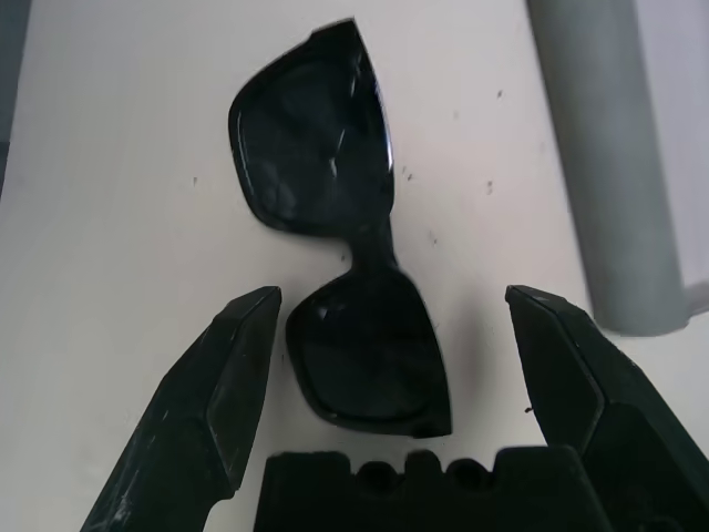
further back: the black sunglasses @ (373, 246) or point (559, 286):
Point (559, 286)
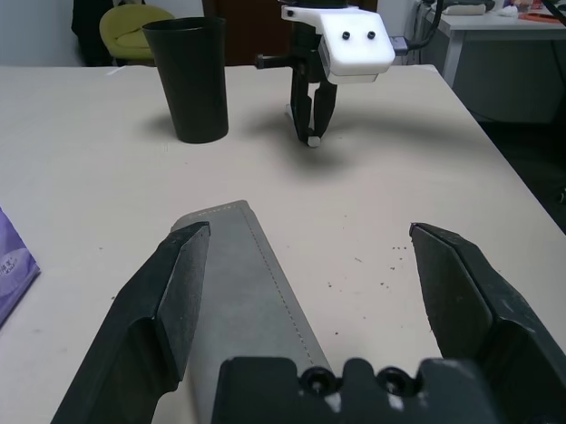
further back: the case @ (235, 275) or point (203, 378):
The case @ (235, 275)
